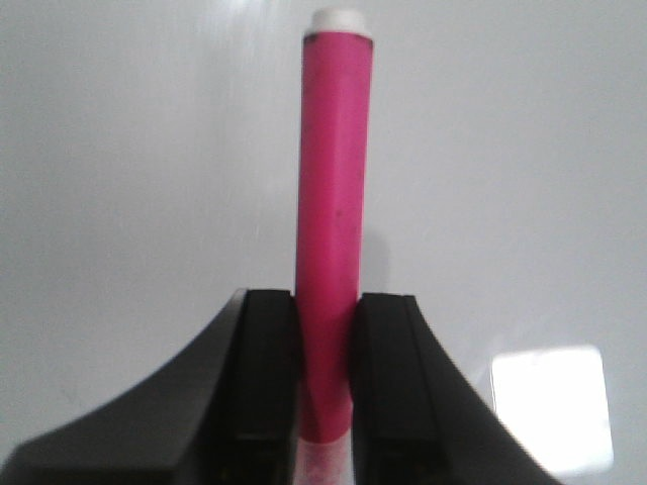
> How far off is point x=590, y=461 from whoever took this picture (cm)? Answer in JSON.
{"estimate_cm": 19.1}
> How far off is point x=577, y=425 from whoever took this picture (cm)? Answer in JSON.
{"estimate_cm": 19.1}
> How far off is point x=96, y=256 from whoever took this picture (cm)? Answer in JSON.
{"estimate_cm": 19.0}
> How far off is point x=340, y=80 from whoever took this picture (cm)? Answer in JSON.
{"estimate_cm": 9.6}
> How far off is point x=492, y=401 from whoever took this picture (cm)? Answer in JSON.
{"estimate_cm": 19.1}
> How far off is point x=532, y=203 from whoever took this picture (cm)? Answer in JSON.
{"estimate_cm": 19.0}
